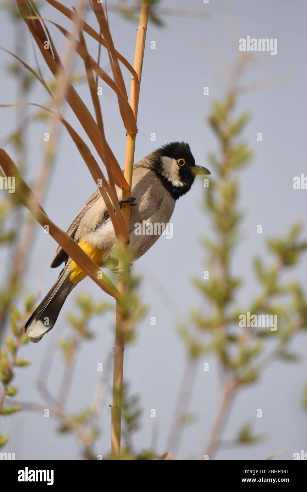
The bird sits 524 millimeters from the camera.
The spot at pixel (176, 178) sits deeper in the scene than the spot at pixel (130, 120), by 259 millimeters.
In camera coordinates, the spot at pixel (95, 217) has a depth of 531 millimeters.
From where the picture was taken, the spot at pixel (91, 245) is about 526 millimeters away.
